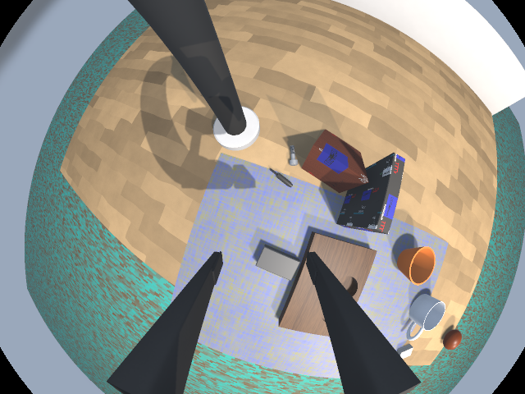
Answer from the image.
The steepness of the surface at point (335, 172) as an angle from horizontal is 90°.
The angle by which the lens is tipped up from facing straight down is 7°.
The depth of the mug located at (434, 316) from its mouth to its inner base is 5.7 cm.
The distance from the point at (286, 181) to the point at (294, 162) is 3.6 cm.
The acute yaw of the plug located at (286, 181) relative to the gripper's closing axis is 40°.
